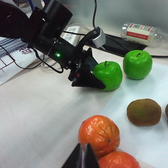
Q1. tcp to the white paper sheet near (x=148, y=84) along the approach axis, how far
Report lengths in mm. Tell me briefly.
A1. The white paper sheet near (x=148, y=84) is 312 mm ahead.

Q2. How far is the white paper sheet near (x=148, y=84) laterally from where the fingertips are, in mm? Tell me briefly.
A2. 141 mm to the right, roughly.

